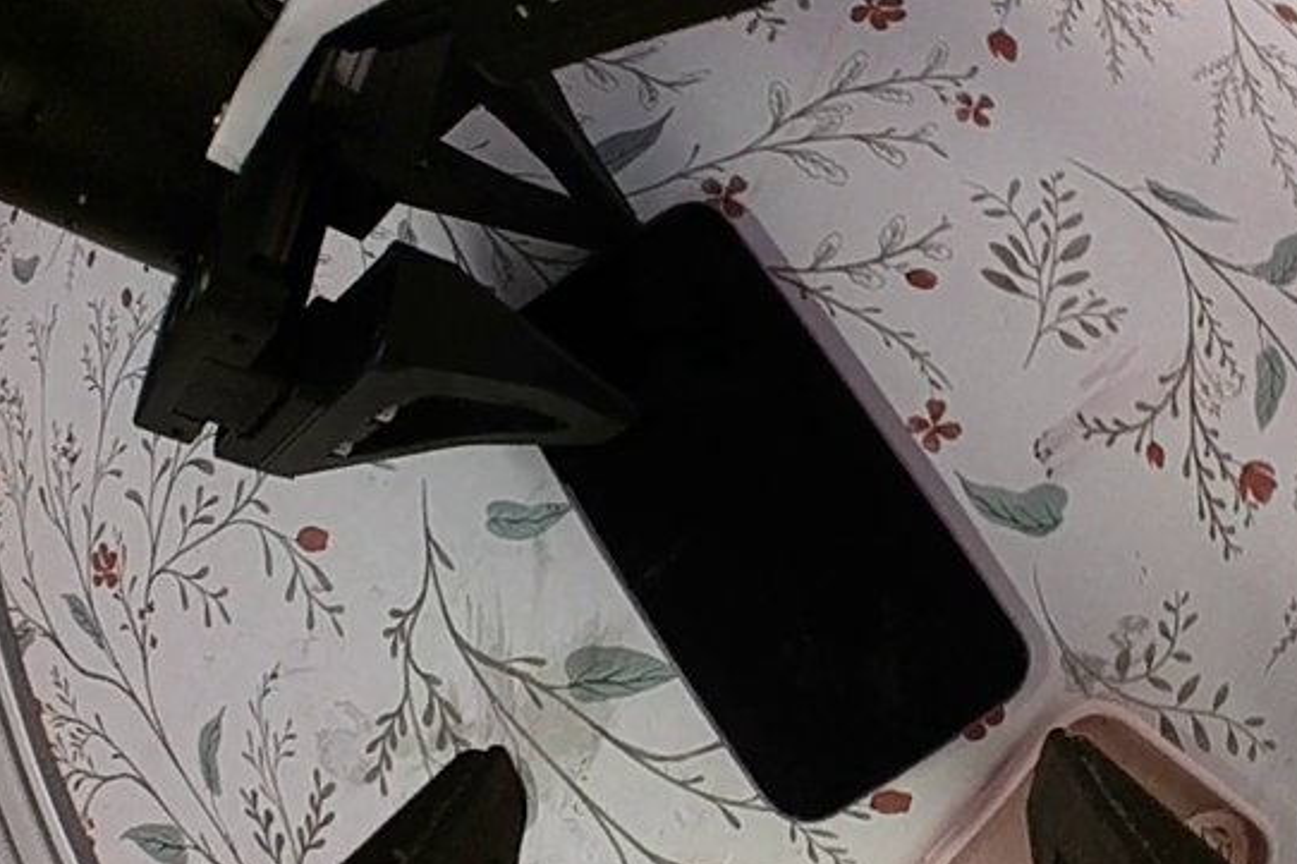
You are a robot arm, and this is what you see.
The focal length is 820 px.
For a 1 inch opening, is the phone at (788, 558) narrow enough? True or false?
False
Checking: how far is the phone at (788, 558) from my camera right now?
7.3 inches
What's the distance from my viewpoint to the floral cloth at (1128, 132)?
8.4 inches
